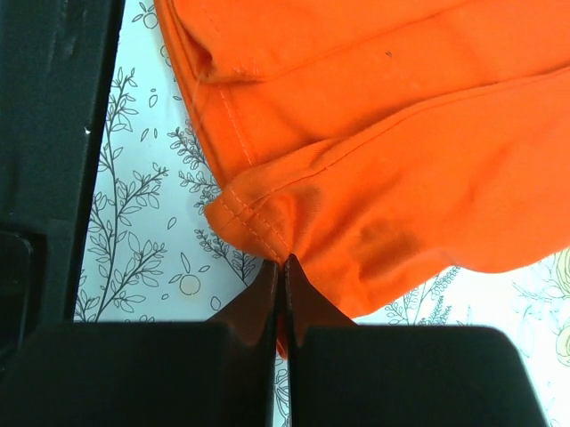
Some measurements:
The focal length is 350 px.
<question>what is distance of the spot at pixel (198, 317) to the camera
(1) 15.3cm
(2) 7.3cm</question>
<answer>(1)</answer>
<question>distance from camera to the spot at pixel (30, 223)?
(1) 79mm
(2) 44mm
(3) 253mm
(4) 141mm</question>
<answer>(4)</answer>
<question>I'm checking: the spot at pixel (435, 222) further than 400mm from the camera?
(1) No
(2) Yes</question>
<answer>(1)</answer>
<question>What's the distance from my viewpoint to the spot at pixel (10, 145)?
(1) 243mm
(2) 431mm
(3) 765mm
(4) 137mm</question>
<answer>(4)</answer>
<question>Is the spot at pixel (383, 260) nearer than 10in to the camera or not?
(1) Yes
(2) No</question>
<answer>(1)</answer>
